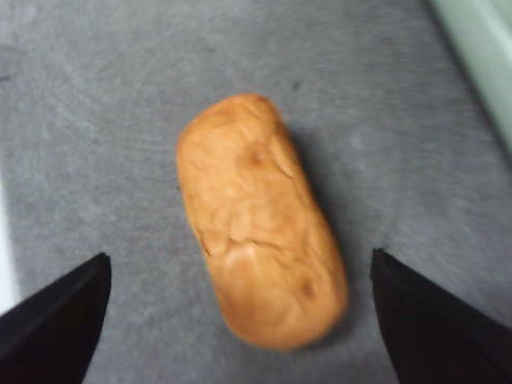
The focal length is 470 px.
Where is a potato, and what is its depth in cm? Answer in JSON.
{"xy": [257, 219], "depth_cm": 15.7}
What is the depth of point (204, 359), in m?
0.188
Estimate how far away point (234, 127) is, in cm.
17.0
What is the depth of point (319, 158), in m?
0.214
